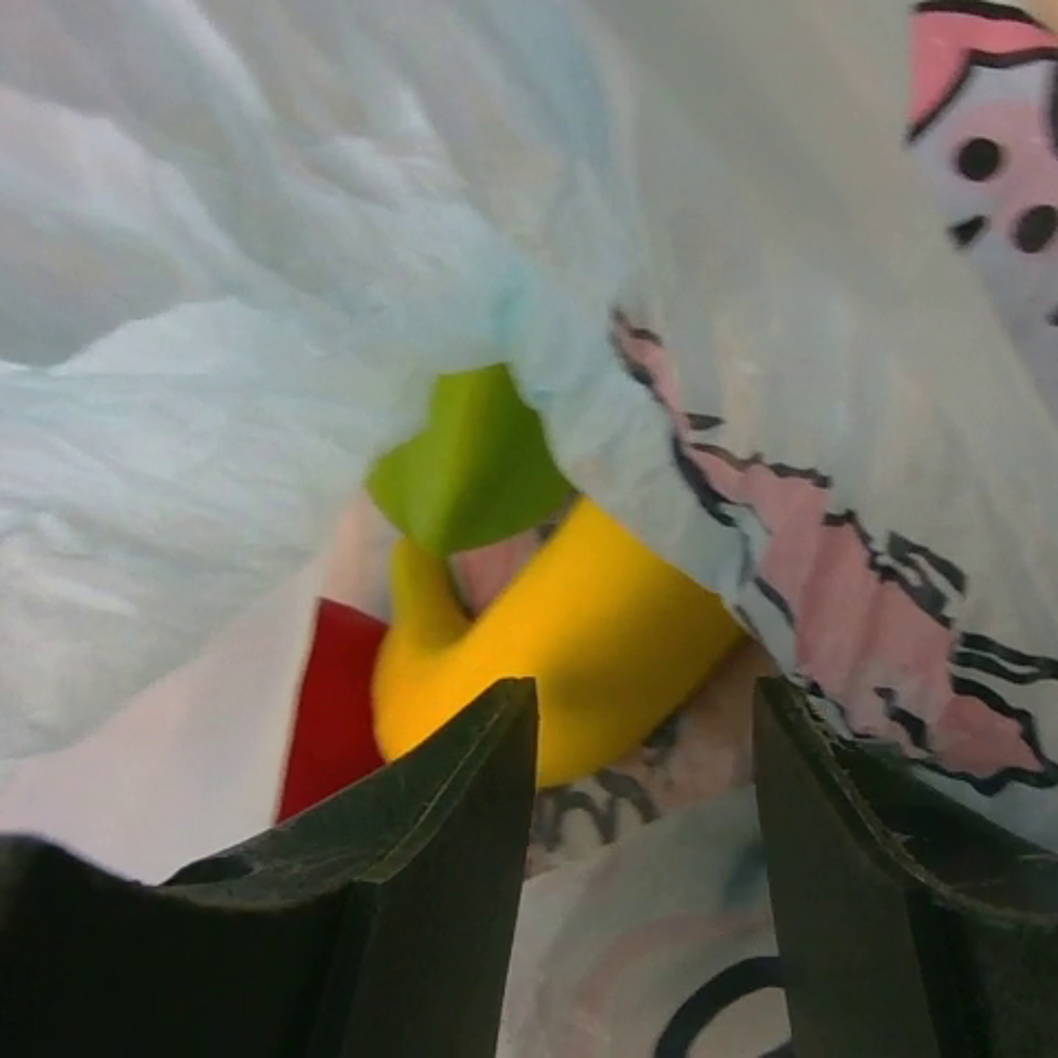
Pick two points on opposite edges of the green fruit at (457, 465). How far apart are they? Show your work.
Actual size ≈ 3.0 cm
Opposite edges: (429, 406), (495, 541)
Apparent size = √((495 − 429)² + (541 − 406)²) = 150 px
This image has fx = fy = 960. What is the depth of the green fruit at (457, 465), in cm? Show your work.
Distance from the camera = focal length × actual size ÷ apparent size = 960 × 3.0 ÷ 150 = 19.2 cm
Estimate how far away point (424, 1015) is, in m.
0.08
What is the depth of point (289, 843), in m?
0.08
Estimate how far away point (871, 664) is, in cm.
12.9
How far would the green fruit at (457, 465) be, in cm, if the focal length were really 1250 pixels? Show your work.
Distance from the camera = focal length × actual size ÷ apparent size = 1250 × 3.0 ÷ 150 = 25.0 cm
